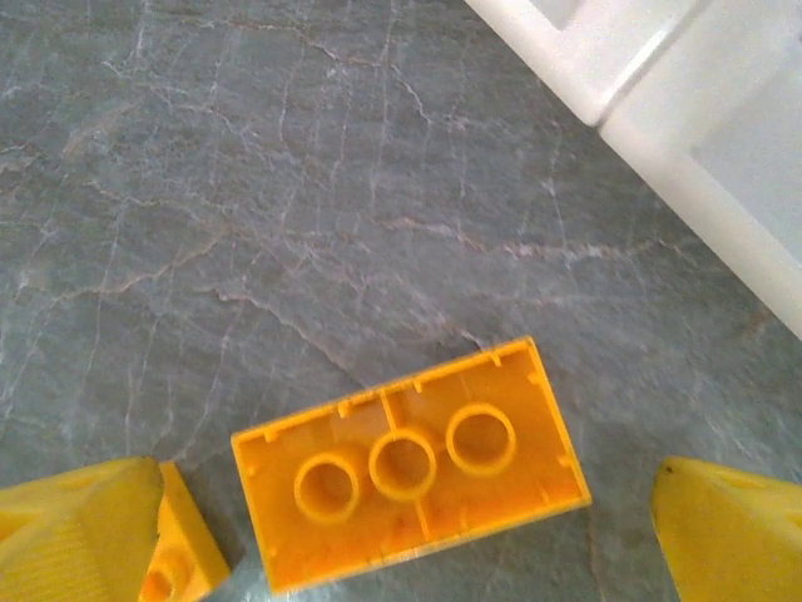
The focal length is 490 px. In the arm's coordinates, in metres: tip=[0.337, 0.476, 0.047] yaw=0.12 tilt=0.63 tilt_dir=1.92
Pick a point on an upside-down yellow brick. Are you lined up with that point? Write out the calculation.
Upside-down yellow brick: at (407, 482)
Going straight down, the gripper lands at: (408, 480)
Gap right in the picture ≈ 0.000 m
Gap up in the picture ≈ -0.001 m
Picture right, in the arm's axes = (cos(yaw), sin(yaw)) = (cos(0.12), sin(0.12)) = (0.993, 0.120)
Picture up, in the arm's axes = (-sin(yaw), cos(yaw)) = (-0.120, 0.993)
Move = gap right × picture right + gap up × picture up = 0.000 × (0.993, 0.120) + (-0.001) × (-0.120, 0.993) = (0.000, -0.001) m
Goal = tip + move = (0.337, 0.476) + (0.000, -0.001) = (0.337, 0.475) m
Distance to move = √(0.000² + (-0.001)²) = 0.001 m
Lined up (within 0.02 m)? 0.001 < 0.02, so yes
